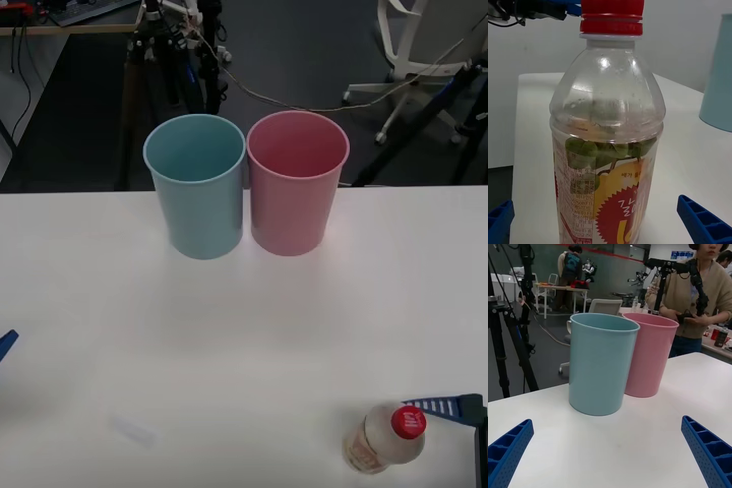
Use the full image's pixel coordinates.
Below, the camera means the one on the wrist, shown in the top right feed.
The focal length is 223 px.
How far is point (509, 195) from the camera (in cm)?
143.3
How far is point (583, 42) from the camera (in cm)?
137.7
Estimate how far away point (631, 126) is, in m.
0.107
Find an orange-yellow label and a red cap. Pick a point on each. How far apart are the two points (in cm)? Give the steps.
Orange-yellow label: at (611, 213), depth ≈ 13.0 cm
Red cap: at (613, 4), depth ≈ 9.7 cm
Difference in the image plane ≈ 10.3 cm
Depth difference = 13.0 - 9.7 = 3.3 cm
Straight-line distance = √(difference in the image plane² + depth difference²) = √(10.3² + 3.3²) = 10.8 cm
